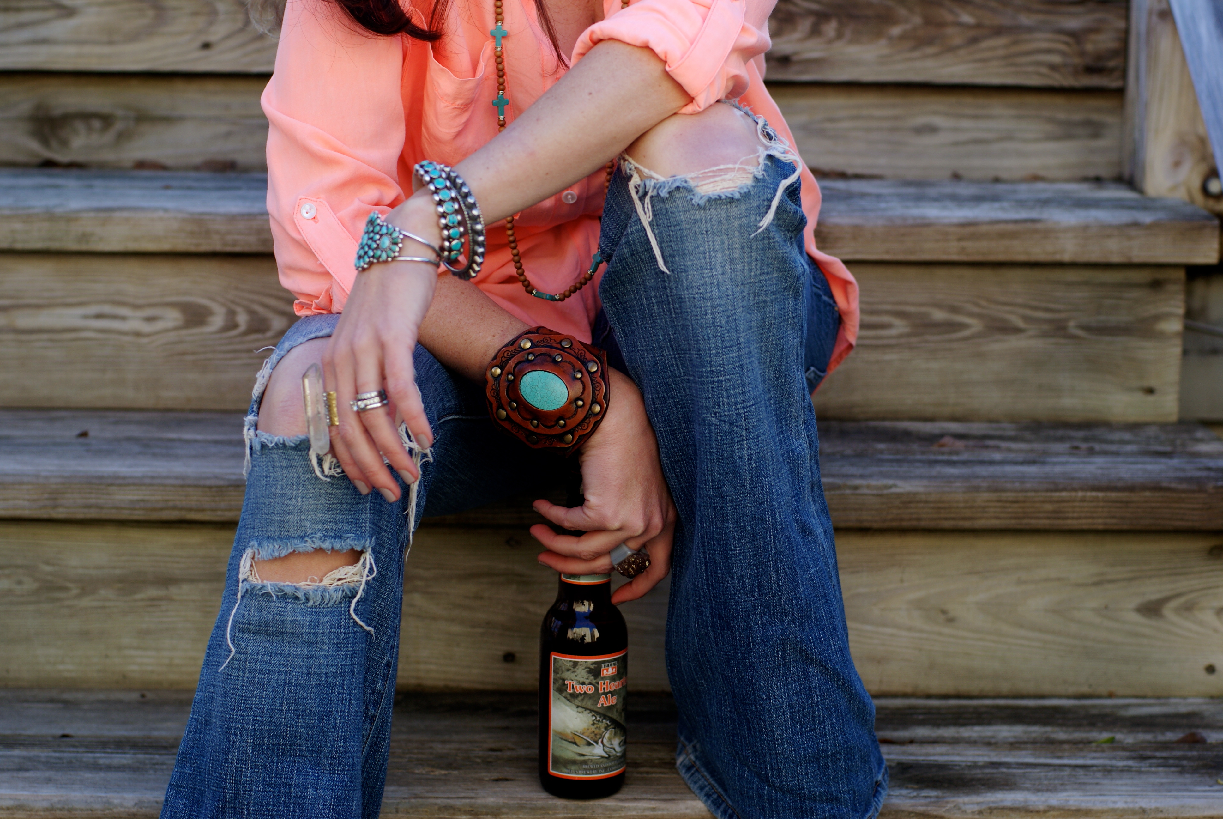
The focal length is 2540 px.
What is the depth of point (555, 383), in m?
1.75
